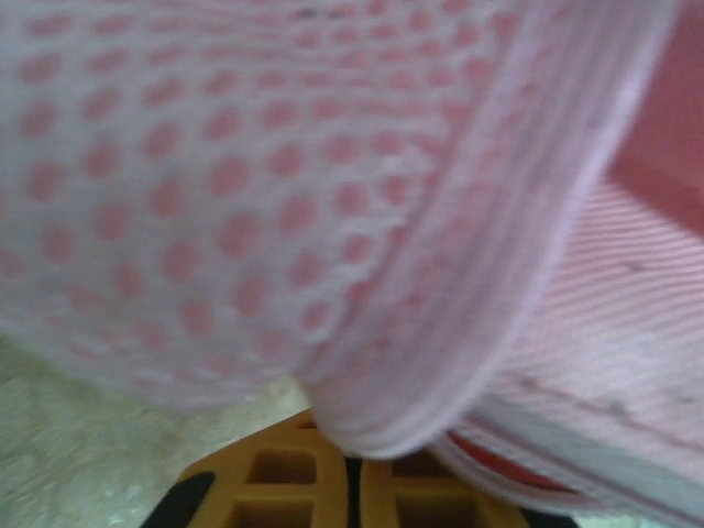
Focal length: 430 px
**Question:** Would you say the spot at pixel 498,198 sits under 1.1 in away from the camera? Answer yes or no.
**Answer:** no

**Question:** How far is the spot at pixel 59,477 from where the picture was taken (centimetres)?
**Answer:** 10.9 cm

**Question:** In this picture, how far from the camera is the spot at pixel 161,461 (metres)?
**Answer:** 0.124 m

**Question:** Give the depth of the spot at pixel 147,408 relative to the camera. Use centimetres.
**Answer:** 12.4 cm

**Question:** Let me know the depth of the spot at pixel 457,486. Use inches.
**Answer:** 2.3 in

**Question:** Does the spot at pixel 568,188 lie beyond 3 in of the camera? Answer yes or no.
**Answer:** no

